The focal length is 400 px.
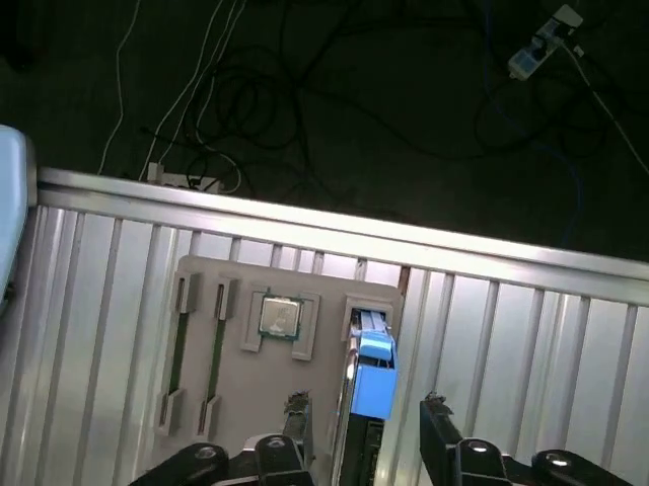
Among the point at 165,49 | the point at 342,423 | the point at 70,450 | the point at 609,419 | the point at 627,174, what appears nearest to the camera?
the point at 342,423

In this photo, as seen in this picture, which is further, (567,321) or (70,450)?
(70,450)

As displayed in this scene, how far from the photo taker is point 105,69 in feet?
4.224

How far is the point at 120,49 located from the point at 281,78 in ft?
1.799

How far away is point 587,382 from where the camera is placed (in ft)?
1.145

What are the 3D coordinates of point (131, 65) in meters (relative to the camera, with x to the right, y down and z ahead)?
(-0.622, -0.589, 1.279)

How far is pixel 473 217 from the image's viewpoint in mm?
1165

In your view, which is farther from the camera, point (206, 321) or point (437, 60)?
point (437, 60)

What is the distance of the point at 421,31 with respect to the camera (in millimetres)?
1172

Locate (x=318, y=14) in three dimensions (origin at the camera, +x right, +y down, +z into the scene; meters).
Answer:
(-0.017, -0.707, 1.204)

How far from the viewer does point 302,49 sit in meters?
1.211

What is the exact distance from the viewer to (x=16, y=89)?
131.8 centimetres

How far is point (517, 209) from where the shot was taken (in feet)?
3.791

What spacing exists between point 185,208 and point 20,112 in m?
1.343

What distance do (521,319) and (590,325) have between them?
0.059 metres

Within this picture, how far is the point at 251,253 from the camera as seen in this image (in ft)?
1.227

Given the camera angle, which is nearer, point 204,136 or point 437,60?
point 437,60

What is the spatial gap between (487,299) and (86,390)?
0.390m

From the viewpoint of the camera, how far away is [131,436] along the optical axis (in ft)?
1.256

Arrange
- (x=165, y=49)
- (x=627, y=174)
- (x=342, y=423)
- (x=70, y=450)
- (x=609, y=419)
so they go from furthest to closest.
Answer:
(x=165, y=49) > (x=627, y=174) > (x=70, y=450) > (x=609, y=419) > (x=342, y=423)

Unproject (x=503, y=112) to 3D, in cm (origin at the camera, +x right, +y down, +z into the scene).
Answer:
(52.0, -39.3, 115.7)

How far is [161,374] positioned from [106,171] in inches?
44.01

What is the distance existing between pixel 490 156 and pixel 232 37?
86.5 centimetres
